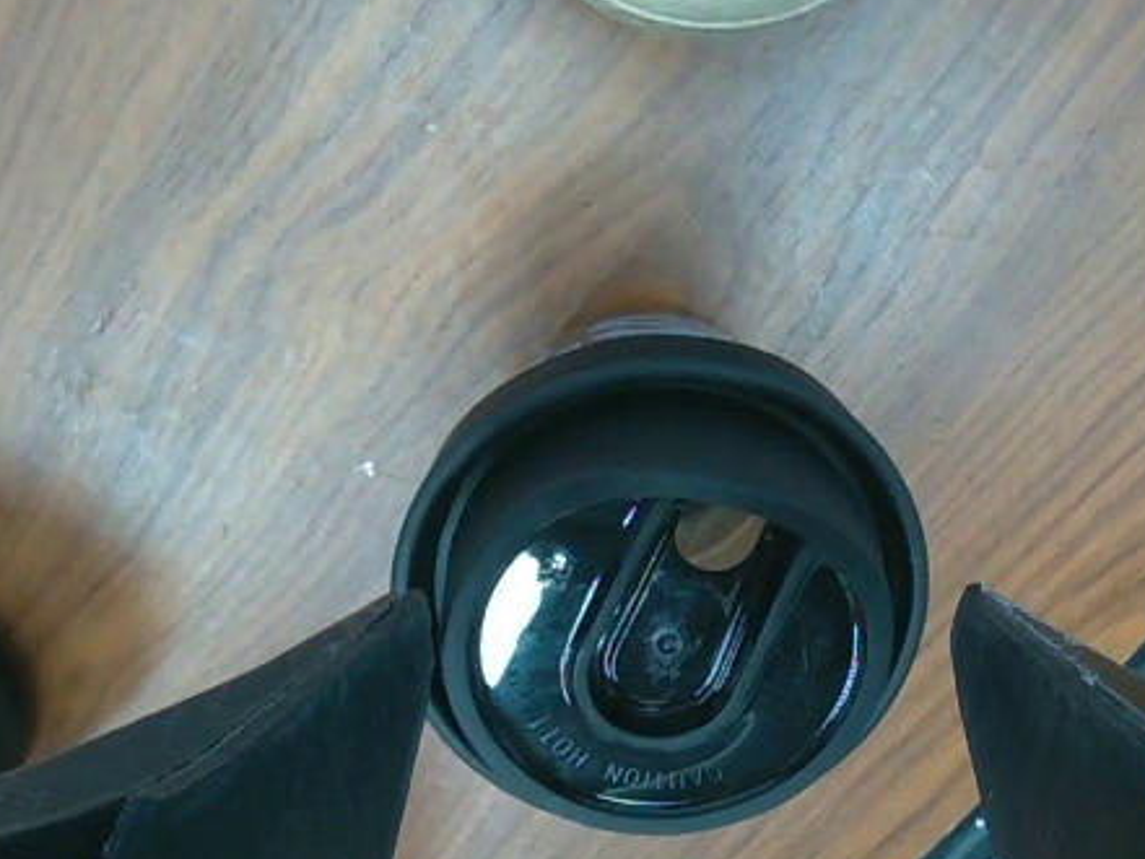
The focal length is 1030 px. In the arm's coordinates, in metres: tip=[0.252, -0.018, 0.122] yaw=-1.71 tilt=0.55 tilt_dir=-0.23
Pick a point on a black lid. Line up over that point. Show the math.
Black lid: pixel (668, 608)
Spot straight below the gripper: (688, 590)
Gap right in the image ≈ -0.003 m
Gap up in the image ≈ -0.003 m
Image right, in the arm's axes = (cos(yaw), sin(yaw)) = (cos(-1.71), sin(-1.71)) = (-0.139, -0.990)
Image up, in the arm's axes = (-sin(yaw), cos(yaw)) = (0.990, -0.139)
Move = gap right * image right + gap up * image up = -0.003 * (-0.139, -0.990) + (-0.003) * (0.990, -0.139) = (-0.003, 0.003) m
Target = tip + move = (0.252, -0.018) + (-0.003, 0.003) = (0.249, -0.015) m
Length of the move = sqrt((-0.003)^2 + 0.003^2) = 0.004 m
Lined up to begin with (within 0.02 m)? 0.004 < 0.02, so yes
